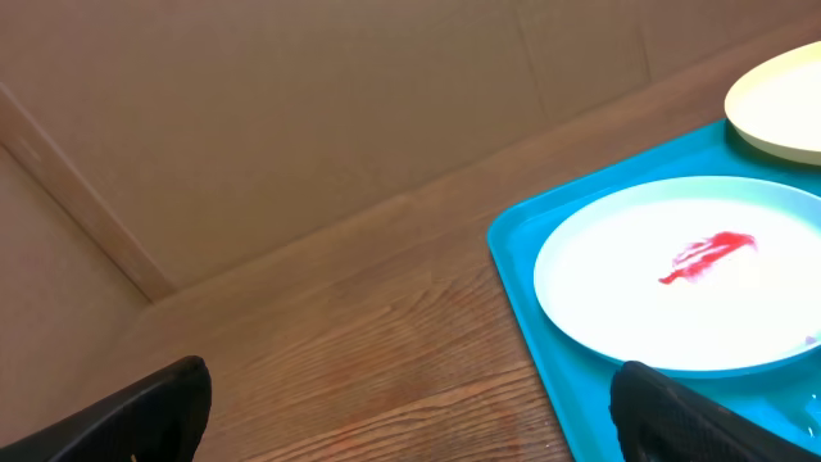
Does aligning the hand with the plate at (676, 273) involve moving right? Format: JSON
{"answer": true}
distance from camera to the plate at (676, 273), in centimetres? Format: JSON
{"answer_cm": 28.4}
